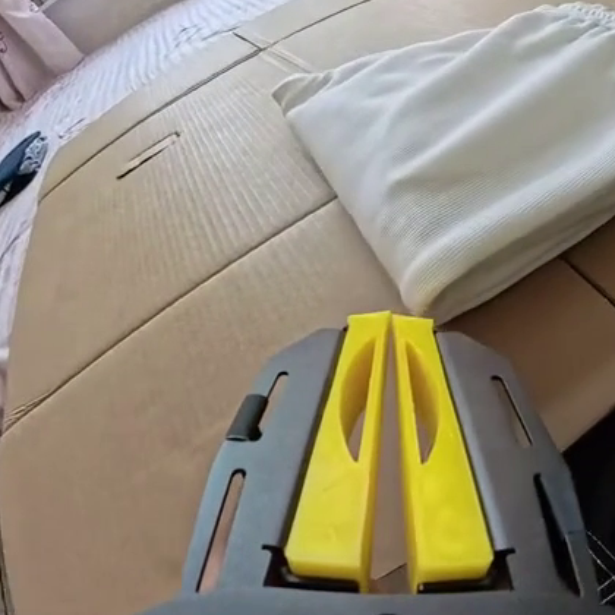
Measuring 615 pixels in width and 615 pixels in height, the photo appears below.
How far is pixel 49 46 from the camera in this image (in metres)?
2.444

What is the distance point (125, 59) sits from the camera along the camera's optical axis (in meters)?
1.879

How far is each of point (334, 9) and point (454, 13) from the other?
1.238 ft

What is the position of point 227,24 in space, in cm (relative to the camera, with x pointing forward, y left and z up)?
(144.7, 36.1, 113.6)

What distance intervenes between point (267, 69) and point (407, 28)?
0.988ft

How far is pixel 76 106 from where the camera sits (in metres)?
1.665

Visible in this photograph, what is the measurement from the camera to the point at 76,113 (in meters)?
1.560

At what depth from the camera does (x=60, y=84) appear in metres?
2.301

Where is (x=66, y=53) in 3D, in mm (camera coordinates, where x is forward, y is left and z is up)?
(2521, 1884, 1879)

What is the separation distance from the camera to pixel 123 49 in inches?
82.75

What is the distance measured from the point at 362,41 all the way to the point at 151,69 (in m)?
1.142

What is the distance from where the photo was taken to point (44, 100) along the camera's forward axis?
2.196 m

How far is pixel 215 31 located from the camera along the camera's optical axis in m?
1.430

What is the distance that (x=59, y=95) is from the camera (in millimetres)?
2057

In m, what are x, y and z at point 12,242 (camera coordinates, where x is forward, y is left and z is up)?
(1.030, 0.856, 0.187)
